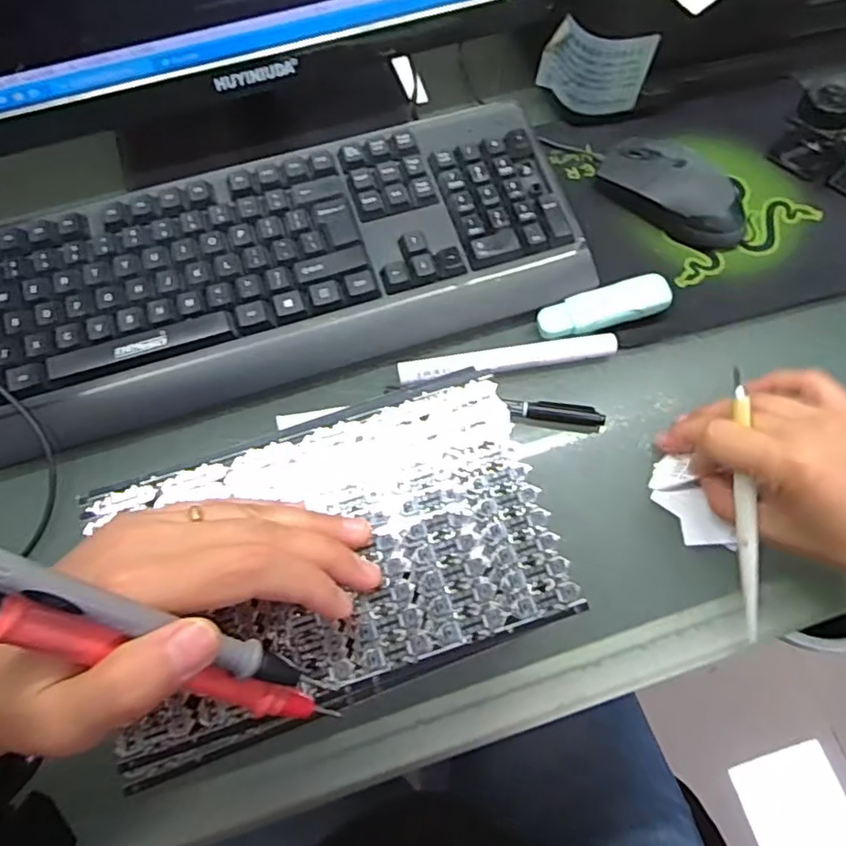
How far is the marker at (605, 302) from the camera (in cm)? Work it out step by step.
Edge pixels: (536, 327), (670, 287)
Real size across the line of sight ≈ 9.4 cm
Apparent size = √((670 − 536)² + (327 − 287)²) = 140 px
Focal length ≈ 610 px
Distance from the camera = focal length × real size / apparent size = 610 × 9.4 / 140 = 41.0 cm
